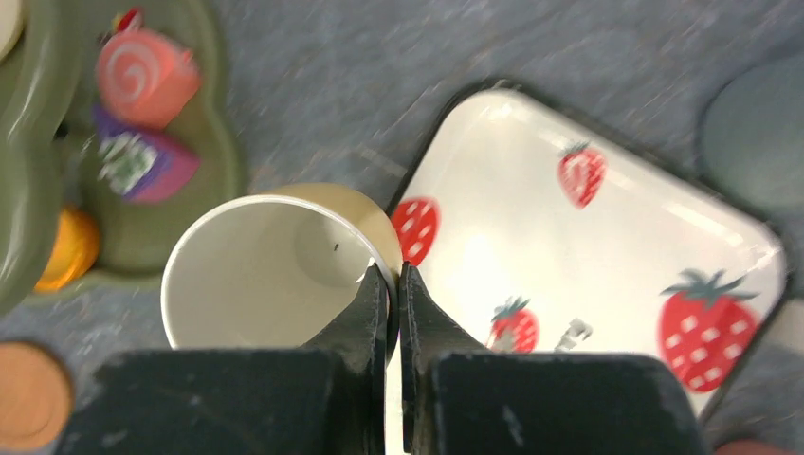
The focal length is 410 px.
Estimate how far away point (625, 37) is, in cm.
28.2
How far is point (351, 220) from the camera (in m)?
0.126
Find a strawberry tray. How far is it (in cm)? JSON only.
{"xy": [581, 255], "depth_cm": 29.1}
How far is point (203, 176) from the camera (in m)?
0.304
